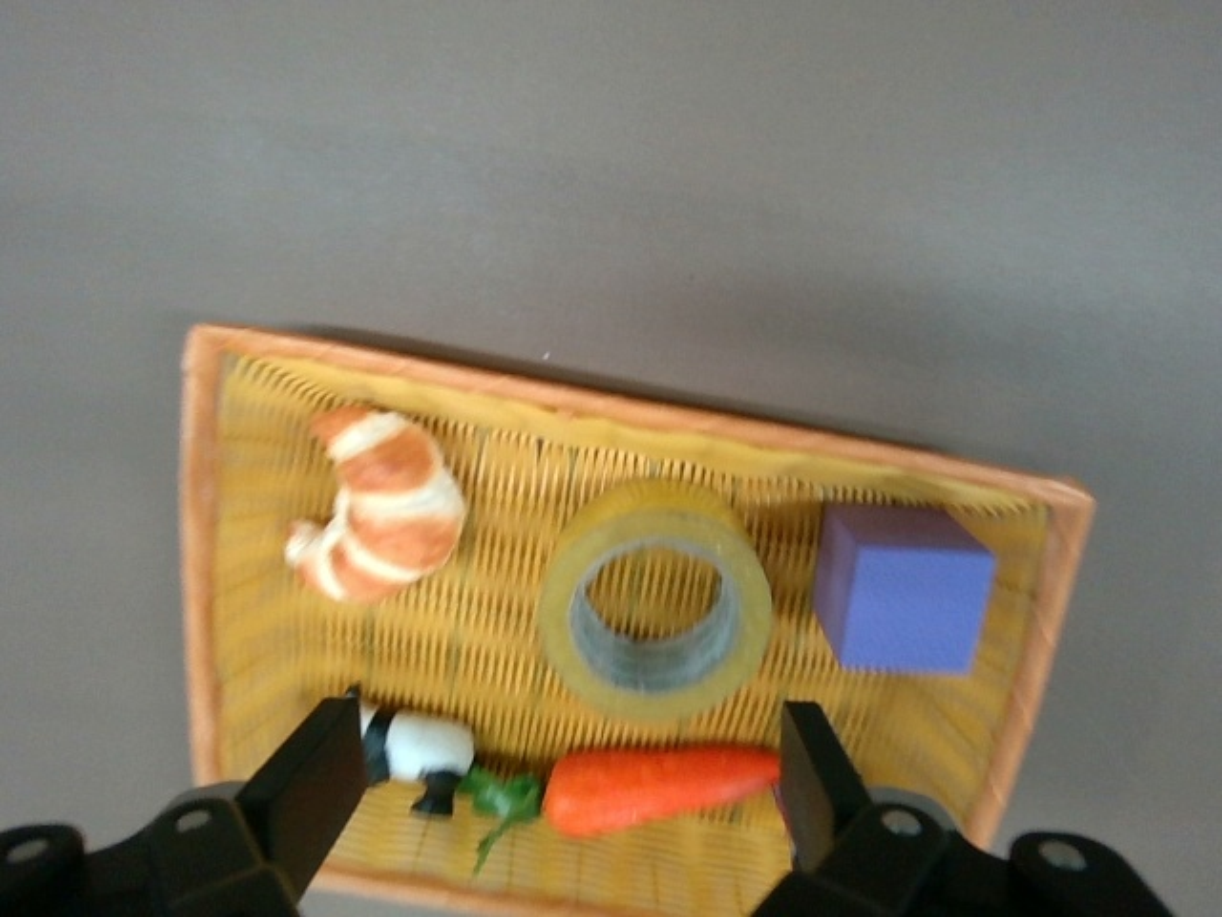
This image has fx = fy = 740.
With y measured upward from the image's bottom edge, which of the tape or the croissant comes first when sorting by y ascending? The tape
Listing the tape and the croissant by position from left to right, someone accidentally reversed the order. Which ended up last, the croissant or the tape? The croissant
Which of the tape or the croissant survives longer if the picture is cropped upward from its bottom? The croissant
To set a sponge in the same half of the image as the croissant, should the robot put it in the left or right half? Left
